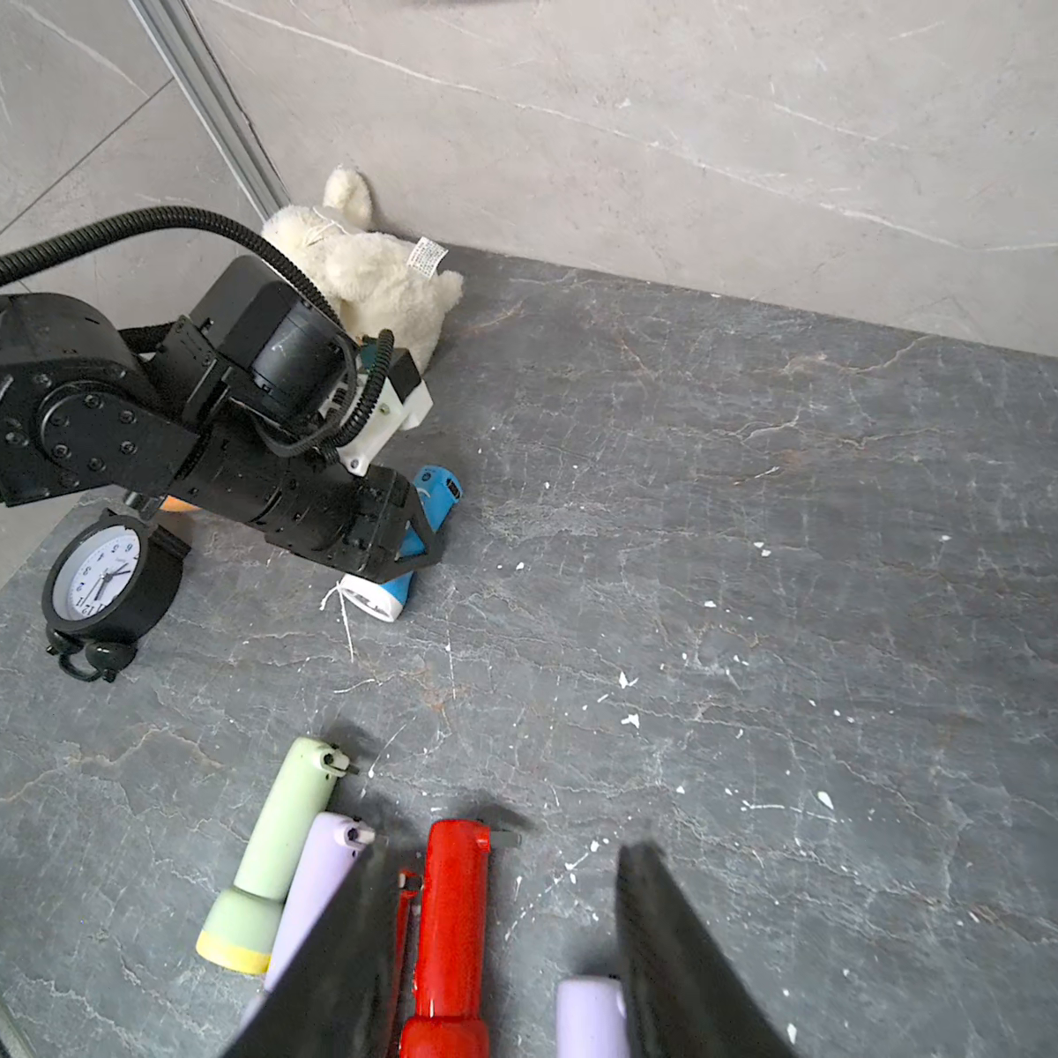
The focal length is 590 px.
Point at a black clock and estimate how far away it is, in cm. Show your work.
Pixel: (112, 585)
Endpoints: (58, 663), (151, 527)
Span in the image = sqrt((151 - 58)^2 + (663 - 527)^2) = 165 px
True span ≈ 14.1 cm
Distance = focal length * true span / span in the image = 590 * 14.1 / 165 = 50.4 cm
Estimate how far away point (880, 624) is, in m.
0.361
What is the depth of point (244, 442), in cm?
29.5
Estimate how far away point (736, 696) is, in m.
0.364
